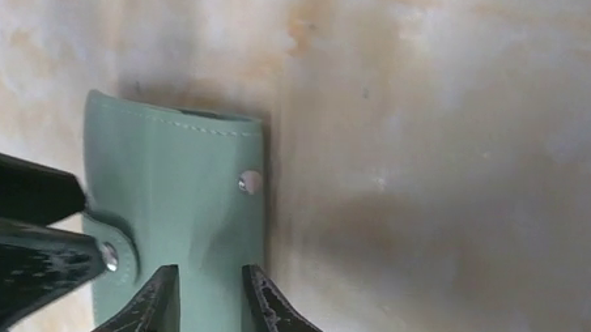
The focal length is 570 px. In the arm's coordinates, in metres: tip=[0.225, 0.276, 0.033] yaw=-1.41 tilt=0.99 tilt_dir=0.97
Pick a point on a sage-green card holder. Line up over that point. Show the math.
Sage-green card holder: at (173, 158)
Going straight down, the gripper lands at: (234, 268)
Offset right in the picture ~ -0.022 m
Offset up in the picture ~ 0.028 m
Picture right, in the arm's axes = (cos(yaw), sin(yaw)) = (cos(-1.41), sin(-1.41)) = (0.160, -0.987)
Picture up, in the arm's axes = (-sin(yaw), cos(yaw)) = (0.987, 0.160)
Move = offset right * picture right + offset up * picture up = -0.022 * (0.160, -0.987) + 0.028 * (0.987, 0.160) = (0.024, 0.026) m
Goal = tip + move = (0.225, 0.276) + (0.024, 0.026) = (0.249, 0.302) m
Length of the move = sqrt(0.024**2 + 0.026**2) = 0.035 m
Lined up before the move (within 0.02 m)? 0.035 >= 0.02, so no
